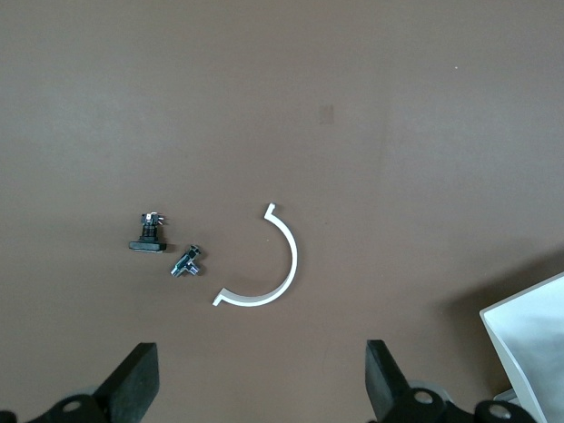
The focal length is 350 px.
(1) What's the z-distance of the point at 481,238 from the camera, in cm?
Solution: around 56.9 cm
(2) What's the z-distance of the point at 318,398 from the camera, in cm?
Solution: around 61.0 cm
(3) What's the z-distance of the point at 484,220 from the camera, in cm?
Solution: around 56.6 cm
(4) What's the z-distance of the point at 27,196 from the camera, in cm?
Solution: around 58.9 cm
(5) What's the z-distance of the point at 248,392 from the camera, in cm?
Solution: around 61.4 cm
